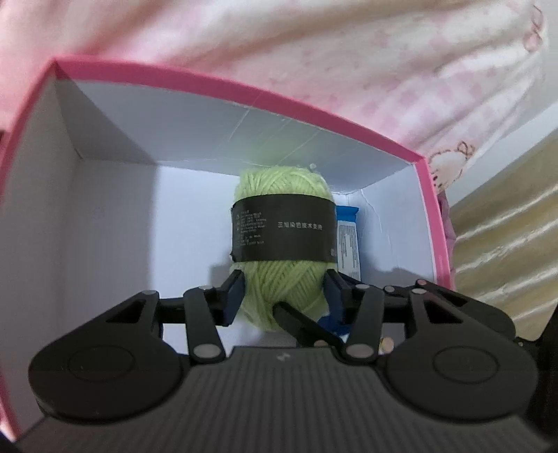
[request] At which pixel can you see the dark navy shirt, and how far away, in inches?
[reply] Not visible.
